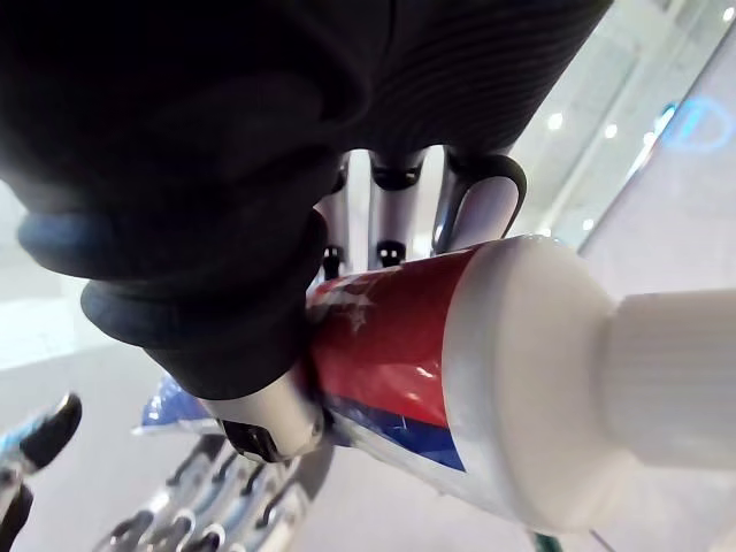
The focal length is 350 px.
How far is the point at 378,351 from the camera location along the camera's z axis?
75mm

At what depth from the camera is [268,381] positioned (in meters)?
0.079

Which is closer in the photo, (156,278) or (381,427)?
(156,278)

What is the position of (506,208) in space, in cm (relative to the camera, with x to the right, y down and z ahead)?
(4.7, -2.5, 11.1)

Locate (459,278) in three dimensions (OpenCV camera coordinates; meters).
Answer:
(0.019, -0.002, 0.065)

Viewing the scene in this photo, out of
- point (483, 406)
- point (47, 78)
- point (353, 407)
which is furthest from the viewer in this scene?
point (353, 407)

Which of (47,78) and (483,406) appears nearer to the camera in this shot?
(47,78)

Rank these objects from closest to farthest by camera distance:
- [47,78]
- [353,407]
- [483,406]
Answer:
[47,78], [483,406], [353,407]

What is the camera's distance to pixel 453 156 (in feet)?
0.328

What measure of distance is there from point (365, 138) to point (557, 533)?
86 millimetres

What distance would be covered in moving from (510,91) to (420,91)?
0.020 m

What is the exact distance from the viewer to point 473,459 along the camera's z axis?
6.1cm

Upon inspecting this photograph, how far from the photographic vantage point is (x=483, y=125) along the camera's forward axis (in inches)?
3.20

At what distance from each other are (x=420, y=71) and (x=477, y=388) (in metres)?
0.058

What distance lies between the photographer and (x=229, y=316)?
6.5 cm

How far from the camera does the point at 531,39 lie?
0.199 ft

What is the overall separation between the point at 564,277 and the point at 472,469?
0.125 ft

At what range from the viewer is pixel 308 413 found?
90 millimetres

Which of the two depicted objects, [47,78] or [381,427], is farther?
[381,427]

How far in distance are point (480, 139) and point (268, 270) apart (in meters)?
0.063

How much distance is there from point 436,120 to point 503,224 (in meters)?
0.053

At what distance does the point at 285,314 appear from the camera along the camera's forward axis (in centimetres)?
7.3

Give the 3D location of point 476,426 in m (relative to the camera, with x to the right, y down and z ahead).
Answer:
(0.021, 0.024, 0.061)
